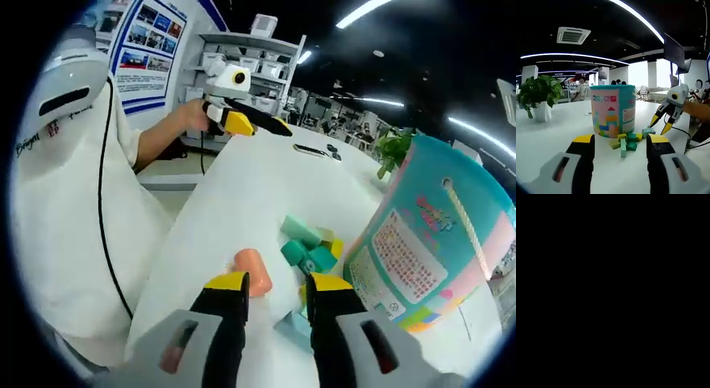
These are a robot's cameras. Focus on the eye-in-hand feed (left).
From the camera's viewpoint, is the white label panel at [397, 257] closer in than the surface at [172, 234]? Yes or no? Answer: yes
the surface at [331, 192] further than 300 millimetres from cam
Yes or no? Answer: yes
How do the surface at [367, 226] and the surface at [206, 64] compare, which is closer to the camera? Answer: surface at [367, 226]
